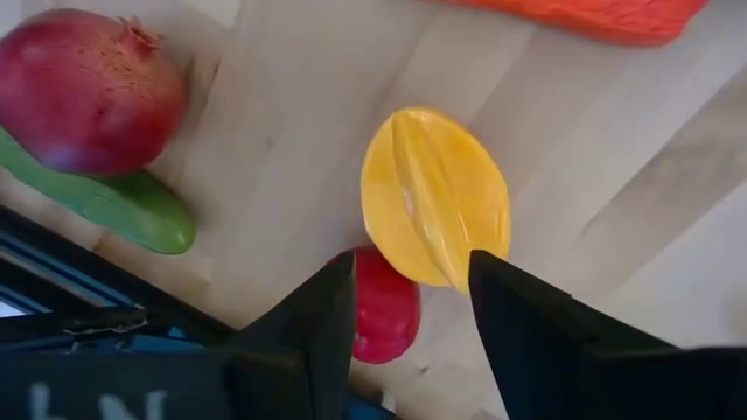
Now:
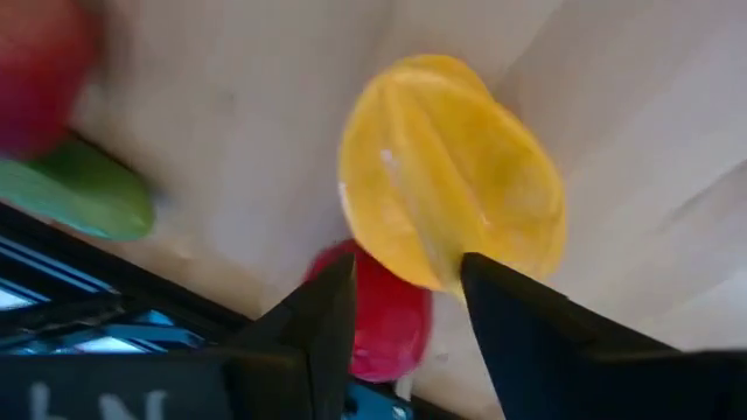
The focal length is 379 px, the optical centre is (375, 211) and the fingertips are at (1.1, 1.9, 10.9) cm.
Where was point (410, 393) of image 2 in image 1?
[394, 406]
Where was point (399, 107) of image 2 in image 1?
[408, 134]
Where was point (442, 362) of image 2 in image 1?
[423, 375]
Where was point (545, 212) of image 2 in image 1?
[501, 221]
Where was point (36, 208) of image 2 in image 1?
[99, 222]
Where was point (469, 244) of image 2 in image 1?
[455, 245]
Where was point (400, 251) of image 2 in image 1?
[403, 250]
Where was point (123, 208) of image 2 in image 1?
[172, 226]
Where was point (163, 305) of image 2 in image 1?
[181, 322]
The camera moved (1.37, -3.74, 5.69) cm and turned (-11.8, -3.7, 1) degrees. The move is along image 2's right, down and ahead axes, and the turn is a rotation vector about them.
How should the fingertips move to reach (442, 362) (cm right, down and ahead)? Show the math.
Same point in image 1: (423, 375)
Lens distortion: small
Without the rotation = (423, 375) rotated by (11.8, 3.7, -1) degrees = (446, 289)
Parallax in y = 289 - 362 = -73 px
Pixels from centre = 289 - 211 = 78 px
Depth = (focal length * move down - pixels from centre * move ahead) / parallax = (379 * (-3.74) - 78 * 5.69) / (-73) = (-1417.46 - 443.82) / (-73) = -1861.28 / (-73) = 25.5 cm
Right of the camera = (x - centre x) * depth / focal length = (442 - 375) * 25.5 / 379 = 4.5 cm
Down from the camera = (y - centre y) * depth / focal length = (362 - 211) * 25.5 / 379 = 10.2 cm
Offset = (right, down, depth) - fingertips = (4.5, 10.2, 25.5) - (1.1, 1.9, 10.9) = (3.4, 8.3, 14.6) cm
If I closed now, would that point be between the fingertips? no
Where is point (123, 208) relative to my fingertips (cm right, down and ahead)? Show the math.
Same point in image 1: (172, 226)
Lens distortion: small
Without the rotation = (172, 226) rotated by (11.8, 3.7, -1) degrees = (200, 151)
Parallax in x = 200 - 123 = 77 px
Pixels from centre = 200 - 375 = -175 px
Depth = (focal length * move right - pixels from centre * move ahead) / parallax = (379 * 1.37 - (-175) * 5.69) / 77 = (519.23 - (-995.75)) / 77 = 1514.98 / 77 = 19.7 cm
Right of the camera ~ -13.3 cm
Down from the camera ~ -0.2 cm
Offset = (right, down, depth) - fingertips = (-13.3, -0.2, 19.7) - (1.1, 1.9, 10.9) = (-14.4, -2.1, 8.8) cm
If I closed now, would that point be between the fingertips? no
